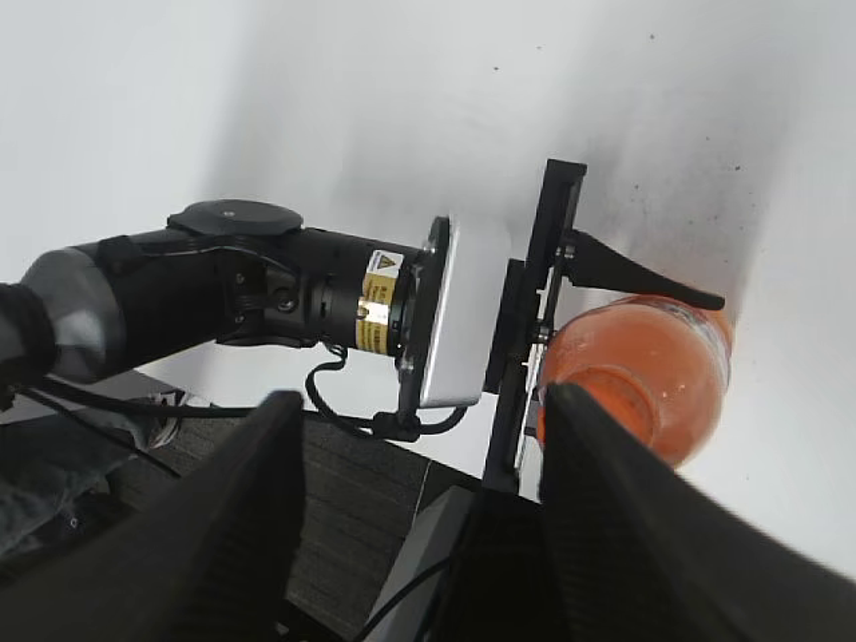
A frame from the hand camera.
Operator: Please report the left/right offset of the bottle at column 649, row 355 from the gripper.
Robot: I'd say 7.4 centimetres right.
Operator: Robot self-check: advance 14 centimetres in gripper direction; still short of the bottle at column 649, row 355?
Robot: no
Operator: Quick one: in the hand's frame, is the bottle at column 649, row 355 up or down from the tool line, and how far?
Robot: Go 3.2 centimetres down.
